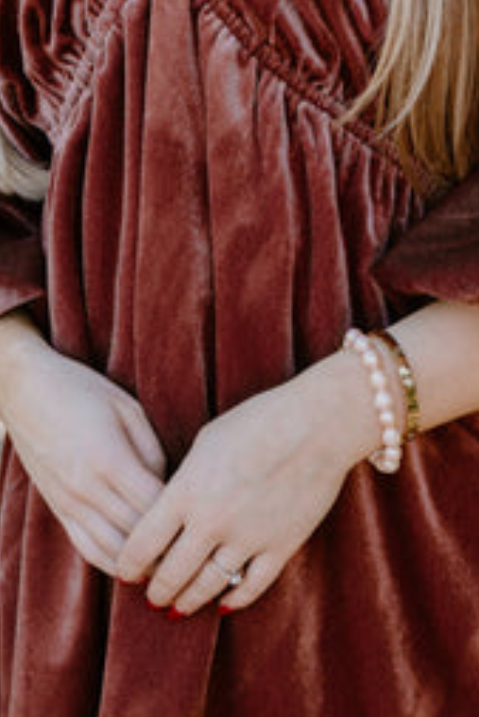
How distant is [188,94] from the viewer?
1.19 metres

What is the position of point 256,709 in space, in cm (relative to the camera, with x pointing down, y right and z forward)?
(29, 1, 125)

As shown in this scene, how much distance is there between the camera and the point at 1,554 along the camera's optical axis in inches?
57.0

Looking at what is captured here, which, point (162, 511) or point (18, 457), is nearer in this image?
point (162, 511)

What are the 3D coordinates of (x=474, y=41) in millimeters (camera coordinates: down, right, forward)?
(-247, 183, 1207)

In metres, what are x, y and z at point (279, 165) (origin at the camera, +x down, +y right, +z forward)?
(-0.15, 0.03, 1.19)

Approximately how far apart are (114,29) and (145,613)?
46 centimetres

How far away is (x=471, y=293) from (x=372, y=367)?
0.32 ft

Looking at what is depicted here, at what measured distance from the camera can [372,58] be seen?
3.93 ft

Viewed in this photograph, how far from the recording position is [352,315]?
4.10ft

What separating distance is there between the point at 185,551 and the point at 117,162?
0.32 metres

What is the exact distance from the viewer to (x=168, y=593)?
3.94ft

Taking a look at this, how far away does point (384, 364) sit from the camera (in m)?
1.20

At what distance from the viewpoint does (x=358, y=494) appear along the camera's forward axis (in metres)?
1.25

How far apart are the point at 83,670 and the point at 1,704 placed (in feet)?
0.82

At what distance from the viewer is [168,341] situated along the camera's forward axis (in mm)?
1235

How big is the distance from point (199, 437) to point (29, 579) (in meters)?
0.26

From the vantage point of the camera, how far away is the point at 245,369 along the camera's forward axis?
1.23 metres

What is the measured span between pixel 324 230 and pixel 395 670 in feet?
1.18
